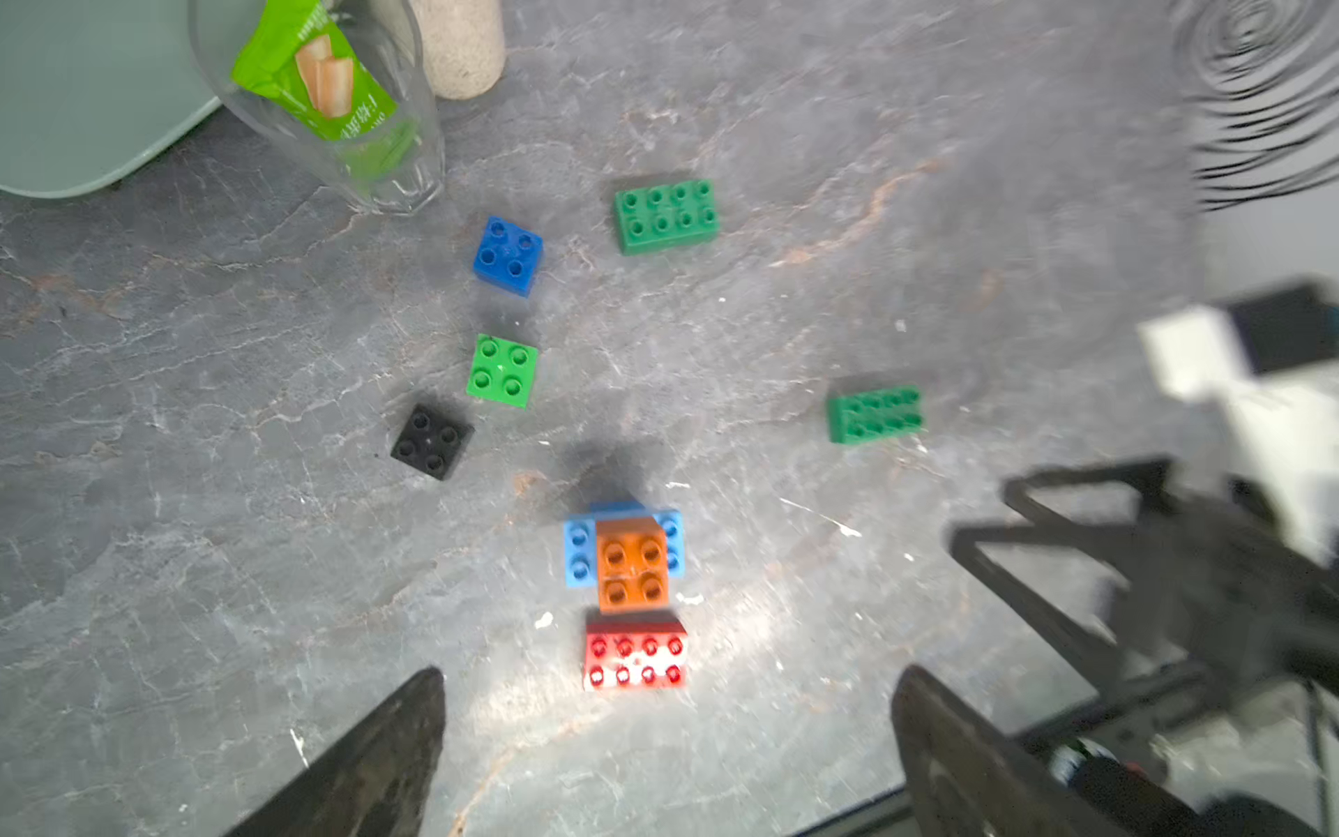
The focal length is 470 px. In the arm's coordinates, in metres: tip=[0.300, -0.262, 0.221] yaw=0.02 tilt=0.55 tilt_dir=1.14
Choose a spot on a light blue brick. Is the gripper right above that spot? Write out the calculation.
Light blue brick: at (580, 556)
Where the gripper would land: (596, 552)
Gap right in the image ≈ -0.004 m
Gap up in the image ≈ -0.011 m
Image right, in the arm's axes = (cos(yaw), sin(yaw)) = (cos(0.02), sin(0.02)) = (1.000, 0.020)
Image up, in the arm's axes = (-sin(yaw), cos(yaw)) = (-0.020, 1.000)
Move = gap right · image right + gap up · image up = -0.004 · (1.000, 0.020) + (-0.011) · (-0.020, 1.000) = (-0.004, -0.011) m
New position = tip + move = (0.300, -0.262) + (-0.004, -0.011) = (0.296, -0.273) m
Distance to move = √((-0.004)² + (-0.011)²) = 0.012 m
Lined up (within 0.02 m)? 0.012 < 0.02, so yes
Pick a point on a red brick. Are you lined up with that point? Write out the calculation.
Red brick: at (636, 660)
Where the gripper would land: (596, 552)
Gap right in the image ≈ 0.033 m
Gap up in the image ≈ -0.082 m
Image right, in the arm's axes = (cos(yaw), sin(yaw)) = (cos(0.02), sin(0.02)) = (1.000, 0.020)
Image up, in the arm's axes = (-sin(yaw), cos(yaw)) = (-0.020, 1.000)
Move = gap right · image right + gap up · image up = 0.033 · (1.000, 0.020) + (-0.082) · (-0.020, 1.000) = (0.035, -0.081) m
New position = tip + move = (0.300, -0.262) + (0.035, -0.081) = (0.335, -0.343) m
Distance to move = √(0.035² + (-0.081)²) = 0.088 m
Lined up (within 0.02 m)? 0.088 ≥ 0.02, so no
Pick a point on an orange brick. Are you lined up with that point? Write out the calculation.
Orange brick: at (632, 566)
Where the gripper would land: (596, 552)
Gap right in the image ≈ 0.016 m
Gap up in the image ≈ -0.007 m
Image right, in the arm's axes = (cos(yaw), sin(yaw)) = (cos(0.02), sin(0.02)) = (1.000, 0.020)
Image up, in the arm's axes = (-sin(yaw), cos(yaw)) = (-0.020, 1.000)
Move = gap right · image right + gap up · image up = 0.016 · (1.000, 0.020) + (-0.007) · (-0.020, 1.000) = (0.016, -0.007) m
New position = tip + move = (0.300, -0.262) + (0.016, -0.007) = (0.316, -0.269) m
Distance to move = √(0.016² + (-0.007)²) = 0.017 m
Lined up (within 0.02 m)? 0.017 < 0.02, so yes
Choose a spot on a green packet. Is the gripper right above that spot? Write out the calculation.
Green packet: at (312, 71)
Where the gripper would land: (596, 552)
Gap right in the image ≈ -0.125 m
Gap up in the image ≈ 0.204 m
Image right, in the arm's axes = (cos(yaw), sin(yaw)) = (cos(0.02), sin(0.02)) = (1.000, 0.020)
Image up, in the arm's axes = (-sin(yaw), cos(yaw)) = (-0.020, 1.000)
Move = gap right · image right + gap up · image up = -0.125 · (1.000, 0.020) + 0.204 · (-0.020, 1.000) = (-0.129, 0.201) m
New position = tip + move = (0.300, -0.262) + (-0.129, 0.201) = (0.171, -0.061) m
Distance to move = √((-0.129)² + 0.201²) = 0.239 m
Lined up (within 0.02 m)? 0.239 ≥ 0.02, so no
